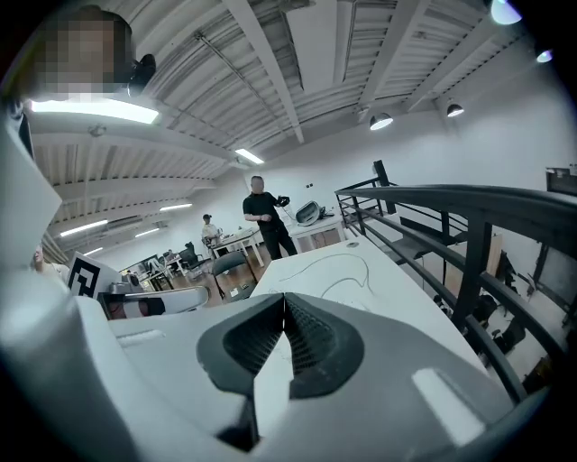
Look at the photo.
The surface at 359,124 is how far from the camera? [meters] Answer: Around 2.839 m.
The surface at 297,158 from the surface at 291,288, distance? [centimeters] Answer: They're about 375.3 cm apart.
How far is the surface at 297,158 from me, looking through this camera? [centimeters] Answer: The depth is 357.1 cm.
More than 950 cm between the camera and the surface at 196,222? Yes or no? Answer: no
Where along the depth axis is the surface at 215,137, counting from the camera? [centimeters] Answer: Somewhere near 224.9 cm.
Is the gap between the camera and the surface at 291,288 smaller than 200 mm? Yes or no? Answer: no
